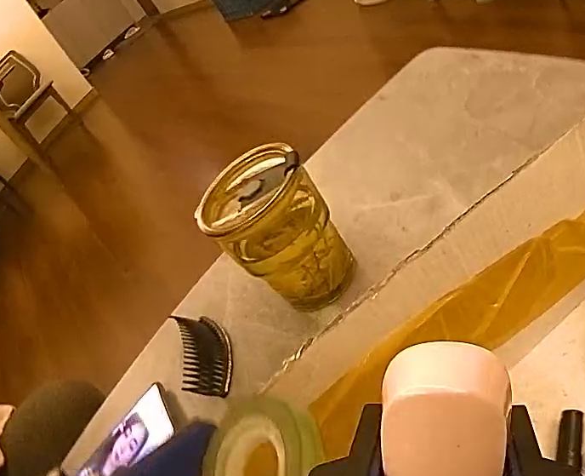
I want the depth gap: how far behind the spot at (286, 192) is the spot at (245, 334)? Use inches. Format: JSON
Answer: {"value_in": 3.9}
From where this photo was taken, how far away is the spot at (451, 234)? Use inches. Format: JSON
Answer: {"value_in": 8.6}
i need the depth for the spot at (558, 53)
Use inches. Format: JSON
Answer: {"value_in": 48.7}
